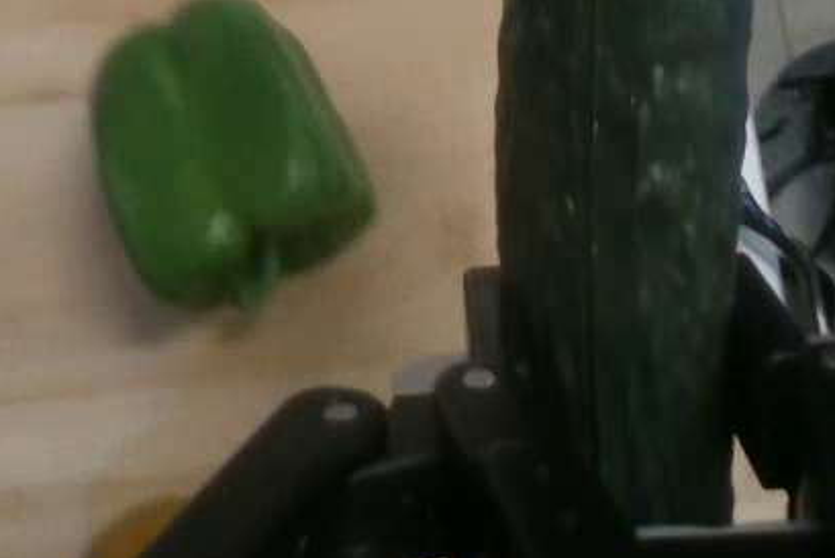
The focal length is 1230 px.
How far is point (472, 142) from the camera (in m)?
0.390
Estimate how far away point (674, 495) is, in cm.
15.6
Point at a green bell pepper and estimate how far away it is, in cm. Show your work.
Location: (233, 176)
Endpoints: (151, 25), (280, 274)
Span in the image = sqrt((280 - 151)^2 + (274 - 25)^2) = 280 px
True span: about 7.9 cm
Depth = focal length * true span / span in the image = 1230 * 7.9 / 280 = 34.7 cm
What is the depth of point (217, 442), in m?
0.367
